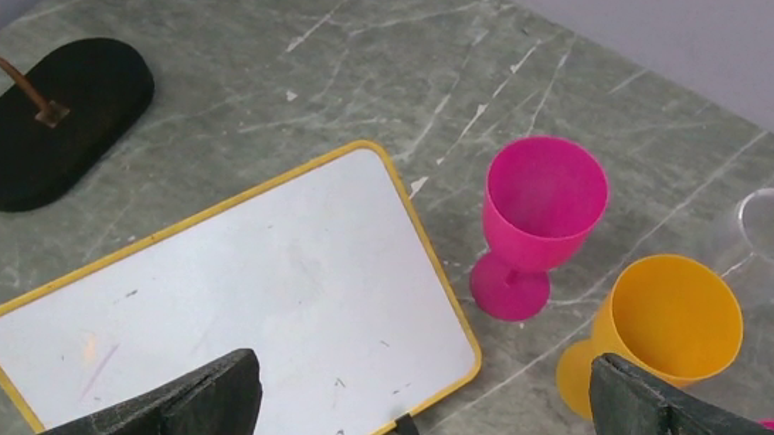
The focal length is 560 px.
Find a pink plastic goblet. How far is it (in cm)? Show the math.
Location: (546, 186)
Opposite edges: (484, 221), (584, 237)
Span in pixels = sqrt((584 - 484)**2 + (237 - 221)**2) = 101 px
Physical span ~ 7.0 cm
Distance = focal length * physical span / span in pixels = 560 * 7.0 / 101 = 38.8 cm
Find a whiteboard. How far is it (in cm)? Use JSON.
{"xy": [313, 271], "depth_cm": 41.2}
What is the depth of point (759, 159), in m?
0.600
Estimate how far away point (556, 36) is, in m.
0.655
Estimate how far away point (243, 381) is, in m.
0.133
